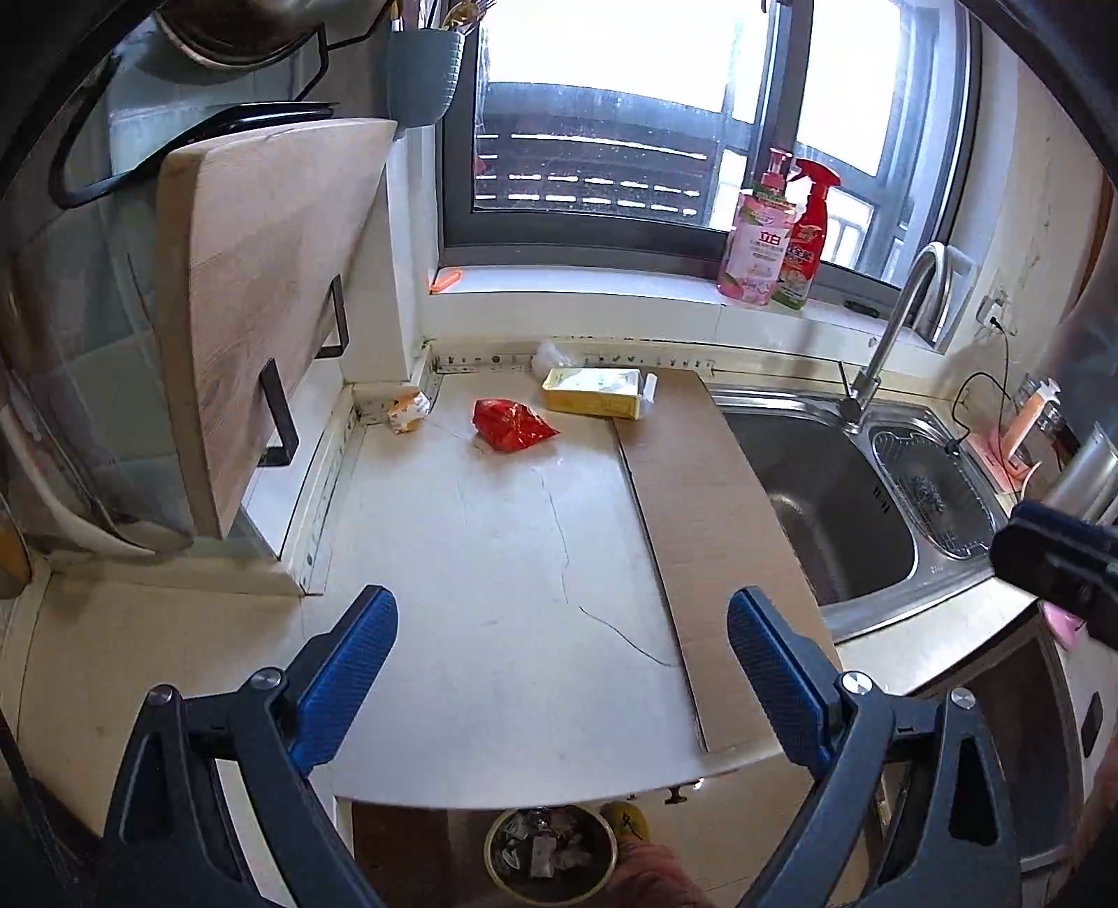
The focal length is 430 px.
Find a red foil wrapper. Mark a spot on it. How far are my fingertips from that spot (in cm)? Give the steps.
Where the fingertips would meet: pixel (555, 584), depth ≈ 13.1 cm
Red foil wrapper: pixel (513, 424), depth ≈ 47.4 cm
Ahead = object depth − fingertip depth = 47.4 − 13.1 = 34.3 cm
Right of the fingertips ≈ -4.8 cm
Down from the fingertips ≈ -8.8 cm
Distance = √(ahead² + right² + down²) = √(34.3² + (-4.8)² + (-8.8)²) = 35.7 cm
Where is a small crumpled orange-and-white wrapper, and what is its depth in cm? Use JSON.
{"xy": [407, 413], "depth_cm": 47.4}
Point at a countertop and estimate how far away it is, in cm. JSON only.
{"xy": [488, 593], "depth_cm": 36.9}
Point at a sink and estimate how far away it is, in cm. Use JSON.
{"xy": [825, 503], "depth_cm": 67.2}
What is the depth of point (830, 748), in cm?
5.5
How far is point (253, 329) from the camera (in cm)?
18.1
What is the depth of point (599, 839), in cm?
60.6
